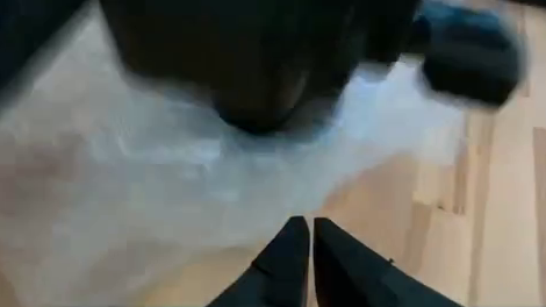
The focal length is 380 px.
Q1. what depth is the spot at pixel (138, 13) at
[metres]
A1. 0.090

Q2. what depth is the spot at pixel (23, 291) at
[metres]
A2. 0.214

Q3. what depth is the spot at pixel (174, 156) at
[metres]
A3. 0.282

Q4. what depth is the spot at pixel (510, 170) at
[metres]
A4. 0.289

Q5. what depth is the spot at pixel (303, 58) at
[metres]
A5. 0.090

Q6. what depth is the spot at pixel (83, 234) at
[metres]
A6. 0.235

